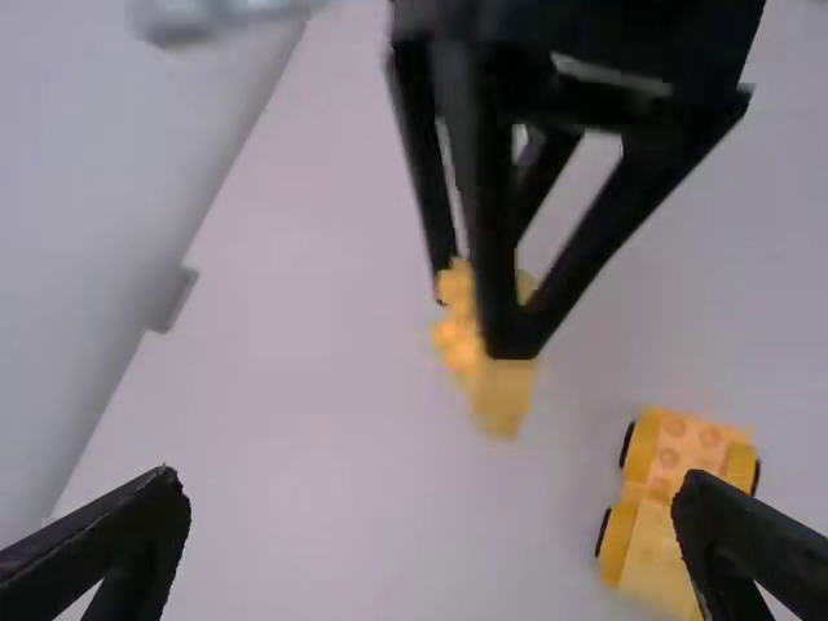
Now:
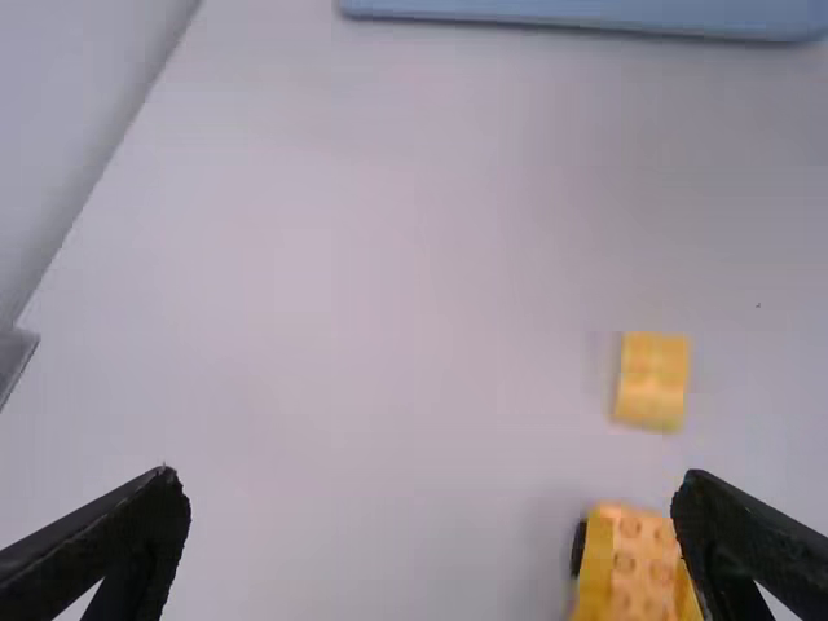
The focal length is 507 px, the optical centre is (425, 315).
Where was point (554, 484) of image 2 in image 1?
[612, 396]
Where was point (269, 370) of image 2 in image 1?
[369, 297]
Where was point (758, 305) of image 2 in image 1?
out of view
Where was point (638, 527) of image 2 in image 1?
[683, 428]
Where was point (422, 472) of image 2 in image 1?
hidden
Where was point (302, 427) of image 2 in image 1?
[394, 344]
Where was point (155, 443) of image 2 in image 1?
[279, 354]
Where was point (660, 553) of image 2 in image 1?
[703, 451]
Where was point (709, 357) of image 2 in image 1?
[775, 286]
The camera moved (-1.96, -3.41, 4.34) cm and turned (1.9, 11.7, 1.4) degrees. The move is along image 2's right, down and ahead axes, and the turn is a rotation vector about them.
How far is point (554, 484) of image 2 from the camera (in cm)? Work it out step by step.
Match in image 1: (612, 396)
Lens distortion: small
Without the rotation = (612, 396) rotated by (-1.9, -11.7, -1.4) degrees = (504, 406)
Shift in y = 406 − 484 = -78 px
Pixels from centre = 406 − 315 = 91 px
Depth = (focal length × move down − pixels from centre × move ahead) / shift = (507 × (-3.41) − 91 × 4.34) / (-78) = (-1728.87 − 394.94) / (-78) = -2123.81 / (-78) = 27.2 cm
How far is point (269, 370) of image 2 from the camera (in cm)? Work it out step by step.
Match in image 1: (369, 297)
Lens distortion: small
Without the rotation = (369, 297) rotated by (-1.9, -11.7, -1.4) degrees = (260, 316)
Shift in y = 316 − 370 = -54 px
Pixels from centre = 316 − 315 = 1 px
Depth = (focal length × move down − pixels from centre × move ahead) / shift = (507 × (-3.41) − 1 × 4.34) / (-54) = (-1728.87 − 4.34) / (-54) = -1733.21 / (-54) = 32.1 cm
